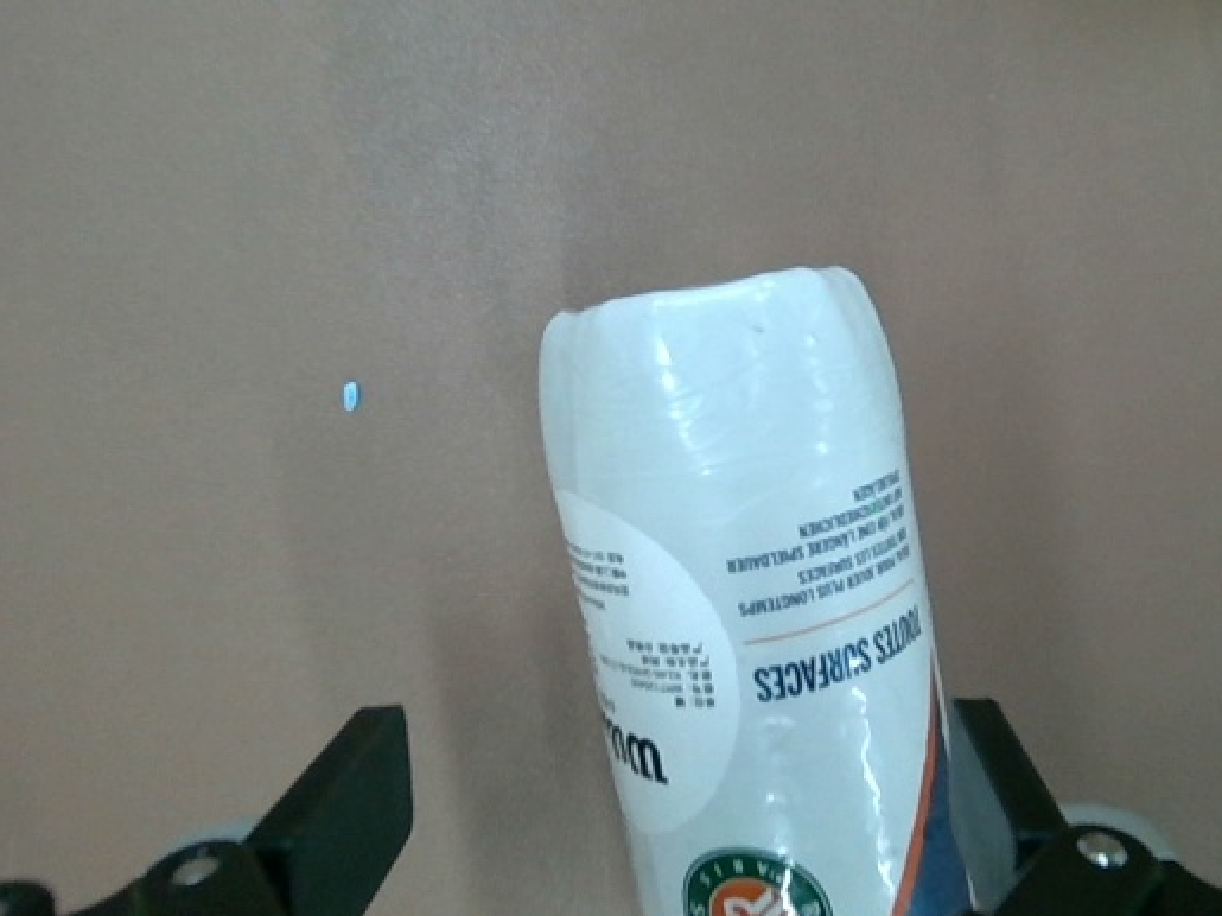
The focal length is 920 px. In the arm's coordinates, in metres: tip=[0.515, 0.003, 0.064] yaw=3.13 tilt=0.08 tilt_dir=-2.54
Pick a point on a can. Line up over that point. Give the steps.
Can: at (739, 615)
Where the gripper would land: (680, 703)
Error right in the image ≈ 0.011 m
Error up in the image ≈ 0.017 m
Image right, in the arm's axes = (cos(yaw), sin(yaw)) = (cos(3.13), sin(3.13)) = (-1.000, 0.012)
Image up, in the arm's axes = (-sin(yaw), cos(yaw)) = (-0.012, -1.000)
Move = error right × image right + error up × image up = 0.011 × (-1.000, 0.012) + 0.017 × (-0.012, -1.000) = (-0.011, -0.017) m
New position = tip + move = (0.515, 0.003) + (-0.011, -0.017) = (0.504, -0.014) m
Length of the move = √((-0.011)² + (-0.017)²) = 0.02025 m
Lined up before moving (within 0.02 m)? 0.02025 ≥ 0.02, so no
